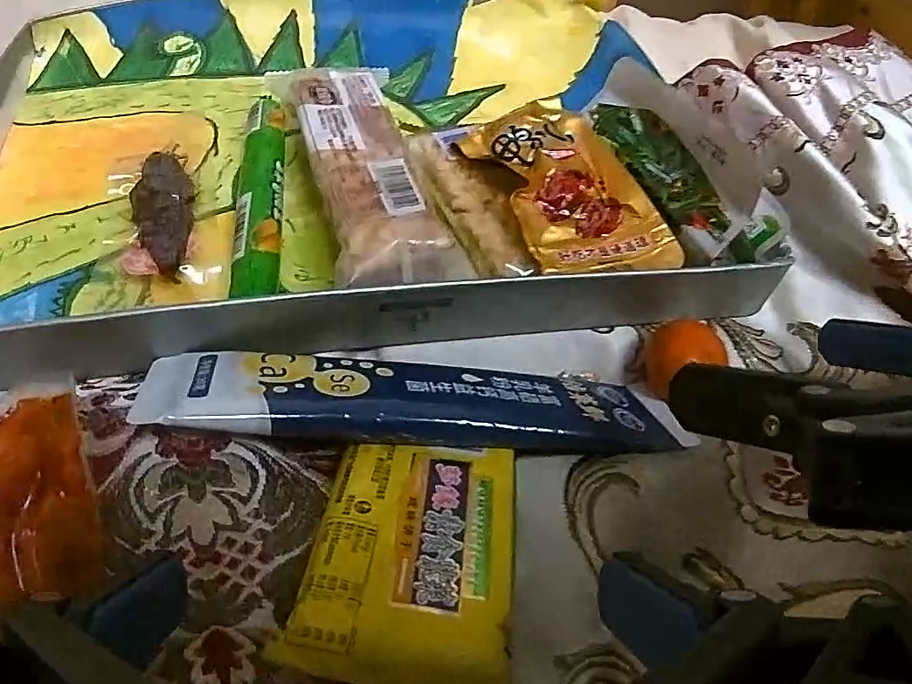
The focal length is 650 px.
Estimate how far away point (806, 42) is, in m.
0.33
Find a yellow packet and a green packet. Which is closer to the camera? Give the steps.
Yellow packet: pixel (411, 572), depth ≈ 15.2 cm
Green packet: pixel (660, 170), depth ≈ 23.8 cm
Depths: 15.2 < 23.8
Answer: yellow packet
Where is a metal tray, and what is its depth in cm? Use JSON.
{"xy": [337, 328], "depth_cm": 20.7}
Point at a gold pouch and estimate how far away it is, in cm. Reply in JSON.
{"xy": [573, 201], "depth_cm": 23.9}
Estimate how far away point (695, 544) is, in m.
0.17
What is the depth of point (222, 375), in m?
0.19
